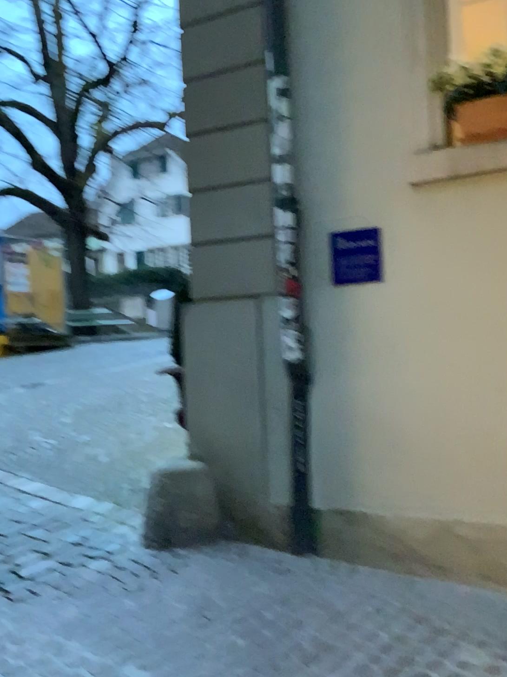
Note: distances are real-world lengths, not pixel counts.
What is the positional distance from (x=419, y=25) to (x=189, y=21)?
137 cm

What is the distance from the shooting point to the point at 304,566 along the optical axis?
12.3 feet

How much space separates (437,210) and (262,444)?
1.54 meters

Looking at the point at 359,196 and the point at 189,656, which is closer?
the point at 189,656

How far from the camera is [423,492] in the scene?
12.2 feet

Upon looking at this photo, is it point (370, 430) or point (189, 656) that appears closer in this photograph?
point (189, 656)

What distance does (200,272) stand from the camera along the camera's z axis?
430 cm

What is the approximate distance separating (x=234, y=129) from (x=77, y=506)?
249cm

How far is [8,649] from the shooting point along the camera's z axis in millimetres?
2811

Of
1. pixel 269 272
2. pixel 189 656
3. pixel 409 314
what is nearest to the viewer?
pixel 189 656

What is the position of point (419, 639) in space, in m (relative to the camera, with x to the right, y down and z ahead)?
(0.66, 1.19, 2.97)

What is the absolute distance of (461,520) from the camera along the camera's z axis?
3622 mm

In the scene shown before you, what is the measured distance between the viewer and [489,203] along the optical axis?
3.53m

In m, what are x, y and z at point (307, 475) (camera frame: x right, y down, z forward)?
(0.29, 0.73, 3.99)

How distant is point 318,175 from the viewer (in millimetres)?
3930

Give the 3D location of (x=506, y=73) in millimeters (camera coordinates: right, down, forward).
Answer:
(1181, -1233, 3492)

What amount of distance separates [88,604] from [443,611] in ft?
5.06

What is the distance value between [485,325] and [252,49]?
1952 mm

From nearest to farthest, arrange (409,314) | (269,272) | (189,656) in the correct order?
(189,656)
(409,314)
(269,272)

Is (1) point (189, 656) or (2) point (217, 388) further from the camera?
(2) point (217, 388)

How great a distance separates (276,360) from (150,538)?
1.18 m

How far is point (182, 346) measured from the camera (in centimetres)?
438

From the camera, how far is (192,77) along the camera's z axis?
4.29 metres
